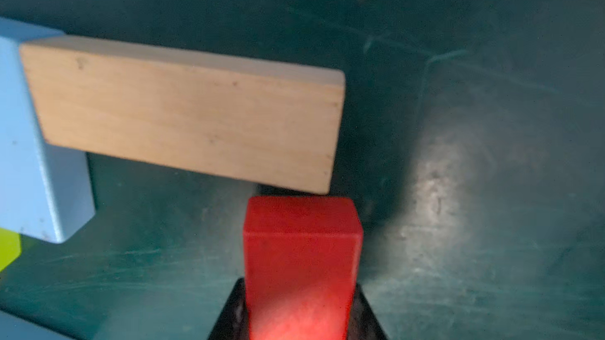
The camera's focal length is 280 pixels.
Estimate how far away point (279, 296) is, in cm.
7.3
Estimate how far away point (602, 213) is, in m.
0.071
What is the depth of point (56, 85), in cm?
6.5
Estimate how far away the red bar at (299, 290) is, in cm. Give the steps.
Real size ≈ 2.8 cm
Opposite edges: (246, 290), (354, 290)
Apparent size = 354 - 246 = 108 px
Depth = focal length × real size / apparent size = 280 × 2.8 / 108 = 7.3 cm
